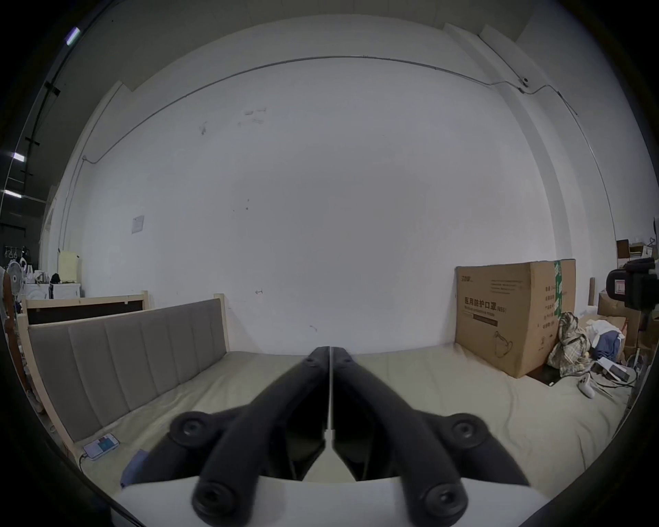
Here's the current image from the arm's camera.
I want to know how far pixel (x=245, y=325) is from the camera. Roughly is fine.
approx. 1.15 m

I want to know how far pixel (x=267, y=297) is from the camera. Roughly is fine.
approx. 1.15 m

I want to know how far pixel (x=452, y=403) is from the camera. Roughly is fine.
approx. 0.48 m

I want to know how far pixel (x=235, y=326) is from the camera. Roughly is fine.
approx. 1.15 m

